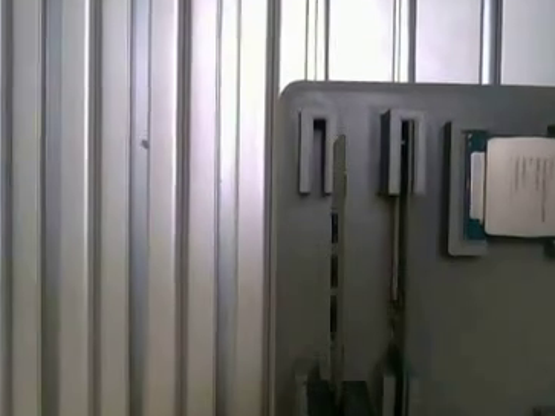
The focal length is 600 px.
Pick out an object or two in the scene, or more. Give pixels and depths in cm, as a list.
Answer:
- processor chip [526,185]: 25.2 cm
- grey parts holder [490,346]: 26.7 cm
- ram [338,257]: 26.6 cm

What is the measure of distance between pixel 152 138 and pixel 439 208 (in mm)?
133

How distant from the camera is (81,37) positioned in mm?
275

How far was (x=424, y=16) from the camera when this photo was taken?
273mm

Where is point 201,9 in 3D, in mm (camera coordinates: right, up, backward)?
(-35, 90, -275)

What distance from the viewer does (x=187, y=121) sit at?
27.6 cm

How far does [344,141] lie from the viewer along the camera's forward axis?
0.259 m

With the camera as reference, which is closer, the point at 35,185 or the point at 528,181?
the point at 528,181

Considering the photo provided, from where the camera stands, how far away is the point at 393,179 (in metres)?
0.245

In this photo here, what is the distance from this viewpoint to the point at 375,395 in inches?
10.41

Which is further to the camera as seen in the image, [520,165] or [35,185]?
[35,185]

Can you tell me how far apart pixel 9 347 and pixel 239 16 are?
0.605 ft

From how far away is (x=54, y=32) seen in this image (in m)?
0.278

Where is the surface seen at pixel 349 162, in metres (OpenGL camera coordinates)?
(0.032, 0.020, -0.266)

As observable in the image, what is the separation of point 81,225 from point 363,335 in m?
0.136

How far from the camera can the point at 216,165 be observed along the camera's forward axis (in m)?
0.276

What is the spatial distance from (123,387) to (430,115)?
18.6 centimetres
